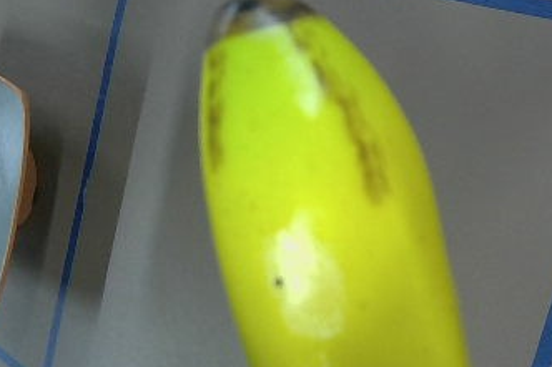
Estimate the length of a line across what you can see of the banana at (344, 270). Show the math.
Real span ~ 3.9 cm
Opposite edges: (227, 296), (447, 249)
Apparent span = sqrt((447 - 227)**2 + (296 - 249)**2) = 225 px
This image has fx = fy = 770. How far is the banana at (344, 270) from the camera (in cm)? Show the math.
Depth = focal length * real span / apparent span = 770 * 3.9 / 225 = 13.3 cm
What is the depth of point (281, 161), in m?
0.126
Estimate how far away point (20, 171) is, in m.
0.598
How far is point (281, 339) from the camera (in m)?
0.126
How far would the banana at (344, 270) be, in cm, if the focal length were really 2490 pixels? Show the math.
Depth = focal length * real span / apparent span = 2490 * 3.9 / 225 = 43.2 cm
